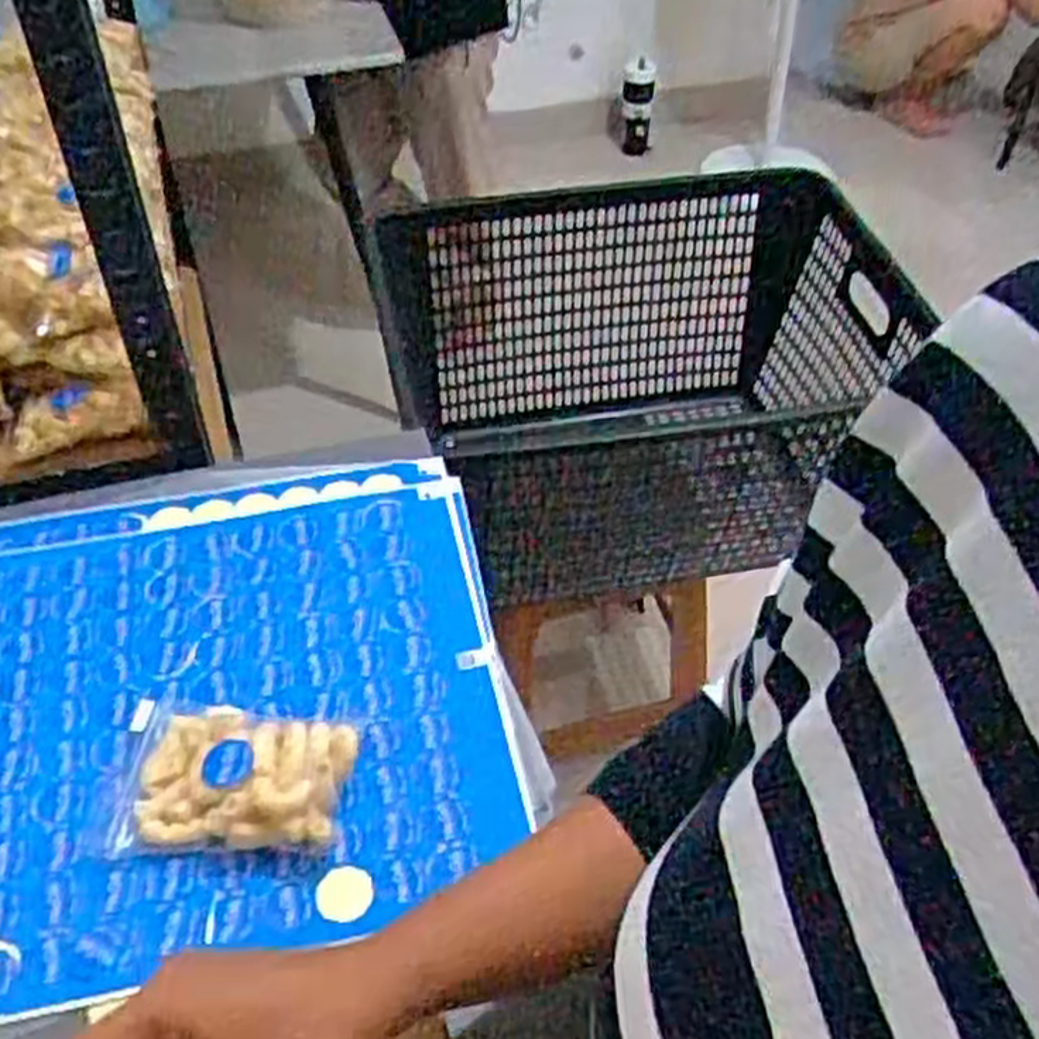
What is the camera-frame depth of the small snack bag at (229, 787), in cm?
60.9
